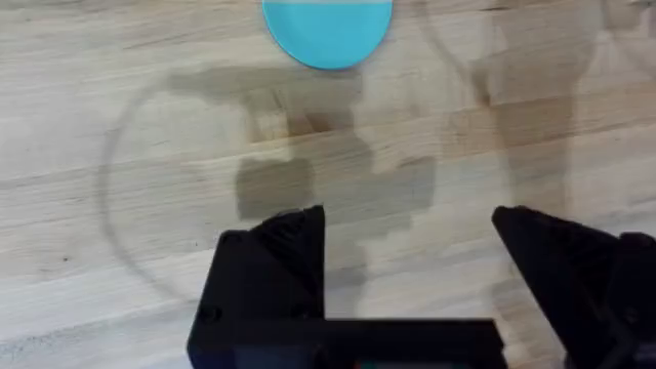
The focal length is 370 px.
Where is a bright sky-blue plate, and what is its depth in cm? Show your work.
Position in the image: (328, 32)
Endpoints: (271, 34), (384, 34)
Apparent span = 384 - 271 = 113 px
Actual span ≈ 10.1 cm
Depth = focal length * actual span / apparent span = 370 * 10.1 / 113 = 33.1 cm
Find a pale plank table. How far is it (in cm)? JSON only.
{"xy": [104, 103], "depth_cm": 31.2}
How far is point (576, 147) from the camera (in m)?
0.399
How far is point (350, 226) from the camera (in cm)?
37.0
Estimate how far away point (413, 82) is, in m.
0.356
